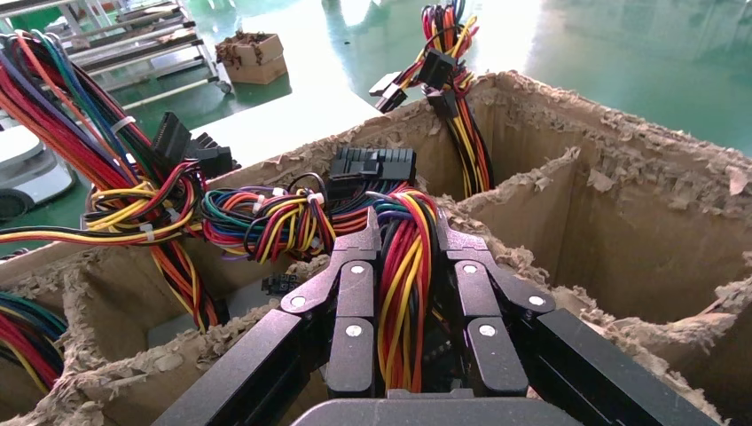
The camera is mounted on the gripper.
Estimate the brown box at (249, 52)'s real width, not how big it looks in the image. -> Approximately 0.48 meters.
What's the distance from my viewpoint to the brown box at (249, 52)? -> Somewhere near 2.68 meters.
